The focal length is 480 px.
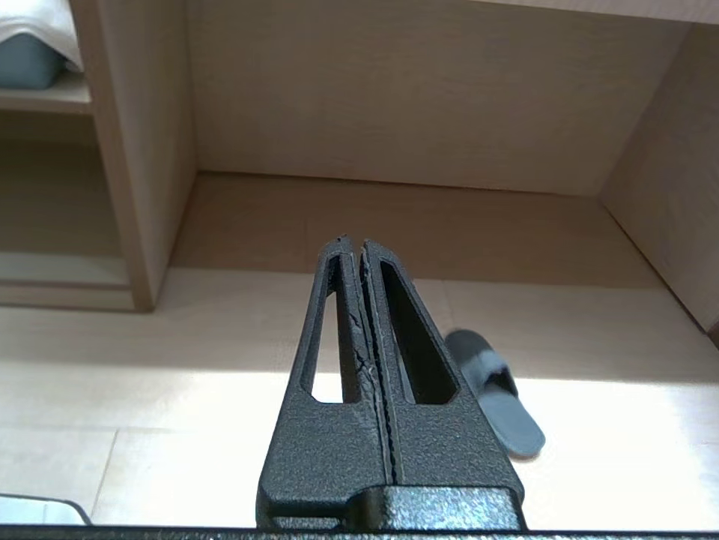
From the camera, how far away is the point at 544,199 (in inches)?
57.08

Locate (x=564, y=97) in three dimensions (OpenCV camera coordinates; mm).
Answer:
(522, -444, 1280)

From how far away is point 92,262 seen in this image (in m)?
0.901

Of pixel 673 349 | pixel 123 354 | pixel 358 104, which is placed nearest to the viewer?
pixel 123 354

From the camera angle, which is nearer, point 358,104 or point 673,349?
point 673,349

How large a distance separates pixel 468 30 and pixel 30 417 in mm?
1194

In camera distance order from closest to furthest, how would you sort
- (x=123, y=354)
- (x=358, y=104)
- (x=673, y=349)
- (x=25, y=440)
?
(x=25, y=440) < (x=123, y=354) < (x=673, y=349) < (x=358, y=104)

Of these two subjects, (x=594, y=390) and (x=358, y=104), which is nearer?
(x=594, y=390)

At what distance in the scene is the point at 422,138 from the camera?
131.8 cm

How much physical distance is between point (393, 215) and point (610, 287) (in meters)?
0.546

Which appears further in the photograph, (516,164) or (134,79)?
(516,164)

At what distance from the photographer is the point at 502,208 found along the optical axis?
54.54 inches

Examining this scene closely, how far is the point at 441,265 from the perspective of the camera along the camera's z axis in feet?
3.821

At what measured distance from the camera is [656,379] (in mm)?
1002

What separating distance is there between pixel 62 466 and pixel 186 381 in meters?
0.225

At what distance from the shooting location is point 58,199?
3.354 feet

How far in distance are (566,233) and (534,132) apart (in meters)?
0.285

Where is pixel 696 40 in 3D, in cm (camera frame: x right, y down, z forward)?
(77.1, -52.7, 116.9)

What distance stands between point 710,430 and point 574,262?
0.460 metres

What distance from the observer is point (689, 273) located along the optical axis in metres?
1.157

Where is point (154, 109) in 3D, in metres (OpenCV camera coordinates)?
(-0.369, -0.288, 0.840)

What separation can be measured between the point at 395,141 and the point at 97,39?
2.768ft

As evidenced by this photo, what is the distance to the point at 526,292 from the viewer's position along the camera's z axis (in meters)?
1.137
